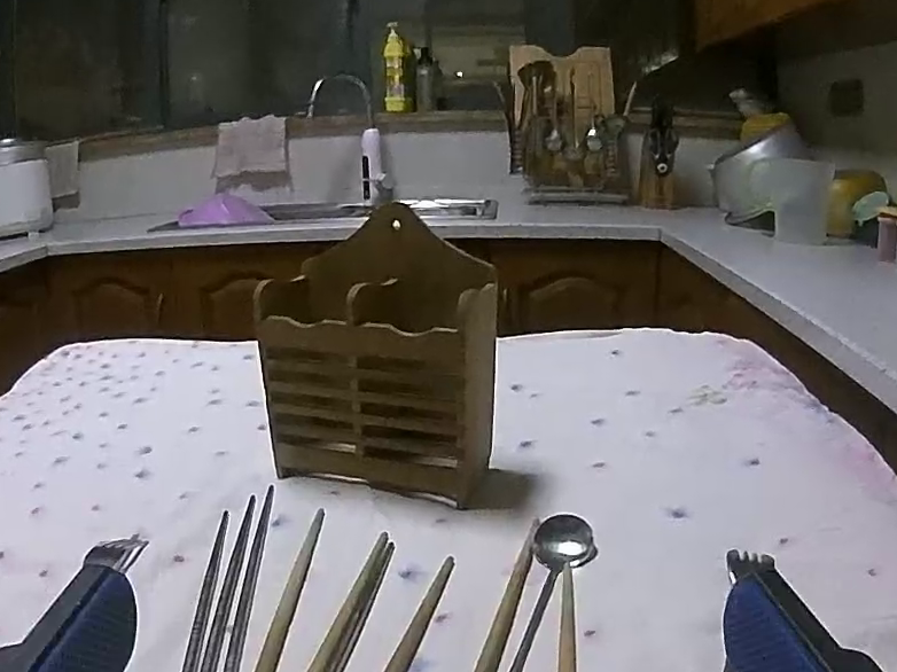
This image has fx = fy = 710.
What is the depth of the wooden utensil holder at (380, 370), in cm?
48.4
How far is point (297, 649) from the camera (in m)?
0.316
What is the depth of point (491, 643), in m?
0.321
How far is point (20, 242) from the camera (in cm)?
160.3
